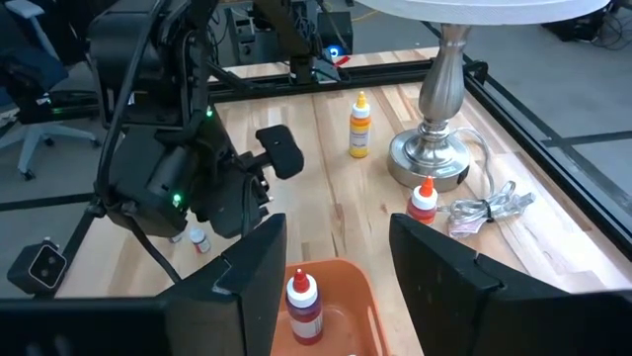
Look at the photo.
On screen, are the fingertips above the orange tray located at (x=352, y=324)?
Yes

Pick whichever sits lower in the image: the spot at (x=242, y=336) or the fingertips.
The spot at (x=242, y=336)

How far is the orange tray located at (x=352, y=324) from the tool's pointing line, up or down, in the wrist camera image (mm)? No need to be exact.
Down by 221mm

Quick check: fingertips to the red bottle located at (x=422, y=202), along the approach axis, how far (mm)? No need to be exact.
237mm

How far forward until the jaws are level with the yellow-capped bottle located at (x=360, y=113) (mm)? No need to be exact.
417mm

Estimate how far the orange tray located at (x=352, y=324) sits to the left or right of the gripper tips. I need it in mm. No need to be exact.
Right by 30mm

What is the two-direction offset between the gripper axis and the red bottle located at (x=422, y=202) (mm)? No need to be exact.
Right by 111mm, down by 100mm

